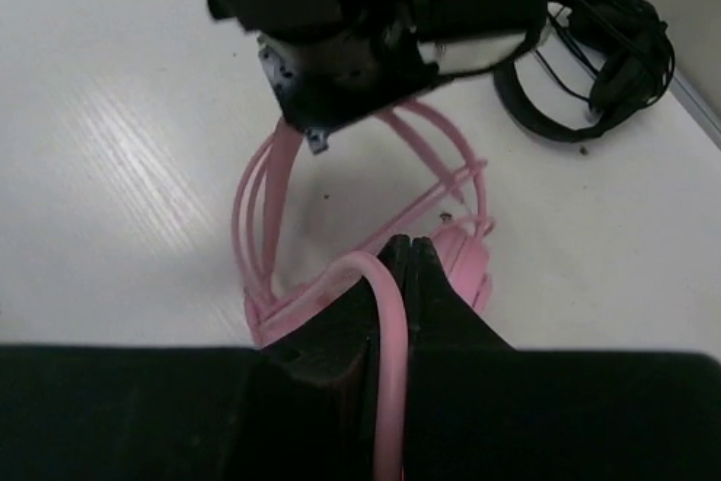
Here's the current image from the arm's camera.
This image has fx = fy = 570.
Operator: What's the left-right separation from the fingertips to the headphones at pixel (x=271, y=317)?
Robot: Left 11.5cm
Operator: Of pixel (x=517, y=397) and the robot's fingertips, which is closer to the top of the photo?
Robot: The robot's fingertips
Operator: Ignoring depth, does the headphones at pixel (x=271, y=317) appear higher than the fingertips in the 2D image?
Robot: No
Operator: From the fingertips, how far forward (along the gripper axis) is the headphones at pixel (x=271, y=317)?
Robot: 11.2cm
